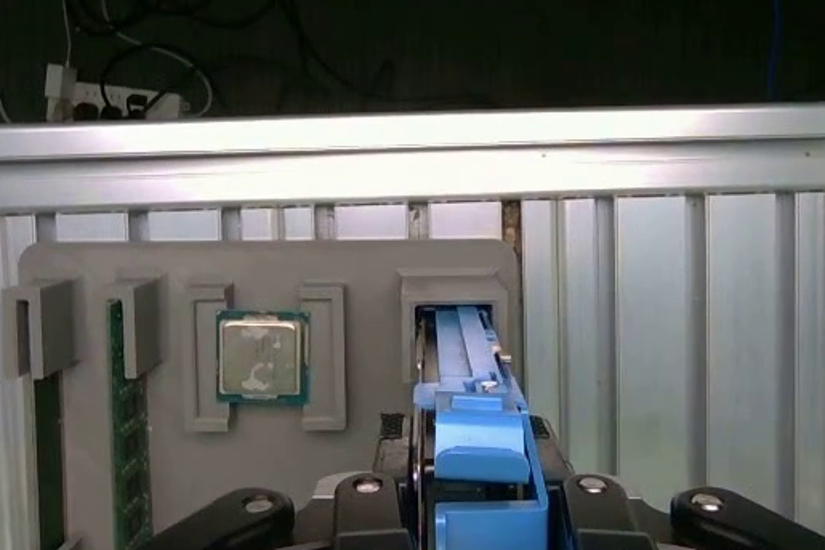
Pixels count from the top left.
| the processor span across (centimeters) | 3.6 |
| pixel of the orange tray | not in view |
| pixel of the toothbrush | not in this picture |
